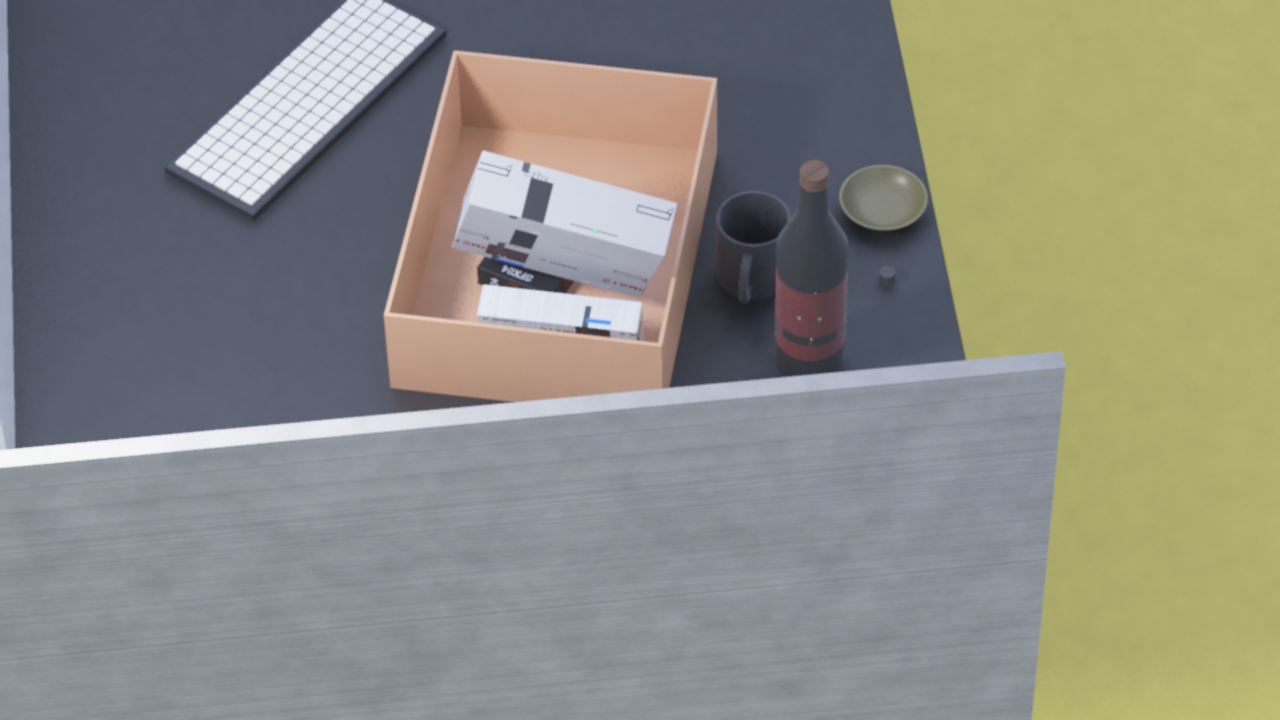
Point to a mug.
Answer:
(749,244)

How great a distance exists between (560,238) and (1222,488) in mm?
1334

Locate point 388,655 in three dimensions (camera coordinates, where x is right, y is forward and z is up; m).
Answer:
(-0.252, 4.256, -0.296)

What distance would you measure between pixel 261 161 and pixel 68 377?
362 mm

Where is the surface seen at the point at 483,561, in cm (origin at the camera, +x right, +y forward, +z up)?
(-15.3, 415.7, -19.7)

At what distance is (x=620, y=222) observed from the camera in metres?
4.48

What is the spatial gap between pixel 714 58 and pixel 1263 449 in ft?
3.44

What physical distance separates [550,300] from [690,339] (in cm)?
18.8

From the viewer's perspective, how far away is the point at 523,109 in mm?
4835

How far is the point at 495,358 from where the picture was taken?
179.34 inches

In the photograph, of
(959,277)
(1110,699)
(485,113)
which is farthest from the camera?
(959,277)

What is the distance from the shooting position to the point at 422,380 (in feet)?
15.10

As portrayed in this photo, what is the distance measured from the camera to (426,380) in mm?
4602

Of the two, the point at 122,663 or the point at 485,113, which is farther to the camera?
the point at 485,113

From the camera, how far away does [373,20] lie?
496.4cm

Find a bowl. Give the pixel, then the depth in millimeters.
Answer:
[883,197], 4788 millimeters

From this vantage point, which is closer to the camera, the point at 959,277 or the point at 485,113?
the point at 485,113

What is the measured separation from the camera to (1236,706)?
5268 mm

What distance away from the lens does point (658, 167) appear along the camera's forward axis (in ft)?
15.83
